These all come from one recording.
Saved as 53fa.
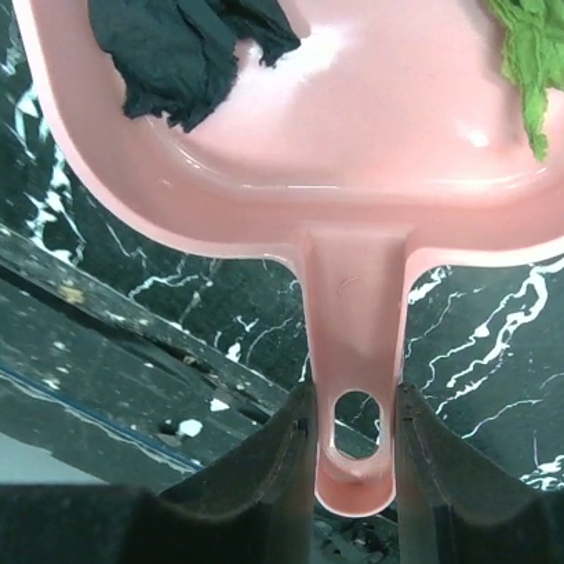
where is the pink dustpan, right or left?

Right.

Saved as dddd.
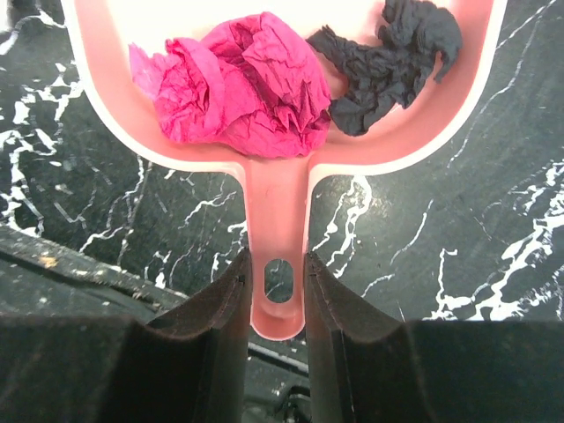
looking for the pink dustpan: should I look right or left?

Left.

